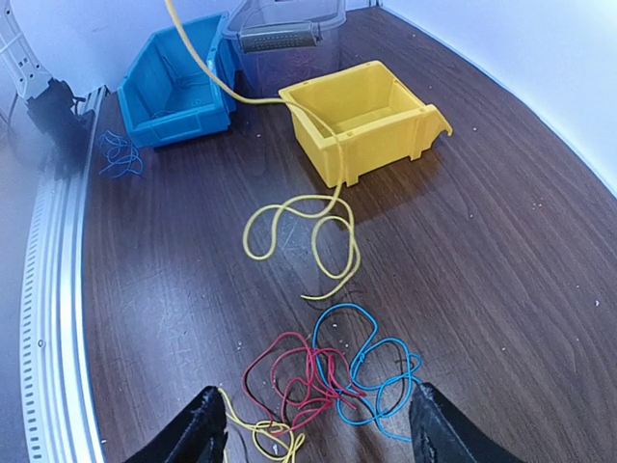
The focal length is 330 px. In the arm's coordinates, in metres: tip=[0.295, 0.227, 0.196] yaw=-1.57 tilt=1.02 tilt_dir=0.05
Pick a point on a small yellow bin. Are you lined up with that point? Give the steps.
Small yellow bin: at (382, 125)
Where the gripper would land if it went straight down: (336, 418)
Offset right in the image ≈ 0.061 m
Offset up in the image ≈ 0.255 m
Image right, in the arm's axes = (cos(yaw), sin(yaw)) = (cos(-1.57), sin(-1.57)) = (0.001, -1.000)
Image up, in the arm's axes = (-sin(yaw), cos(yaw)) = (1.000, 0.001)
Move = offset right * image right + offset up * image up = 0.061 * (0.001, -1.000) + 0.255 * (1.000, 0.001) = (0.255, -0.061) m
New position = tip + move = (0.295, 0.227) + (0.255, -0.061) = (0.550, 0.166) m
Length of the move = sqrt(0.255^2 + (-0.061)^2) = 0.262 m
Lined up (within 0.02 m)? 0.262 >= 0.02, so no
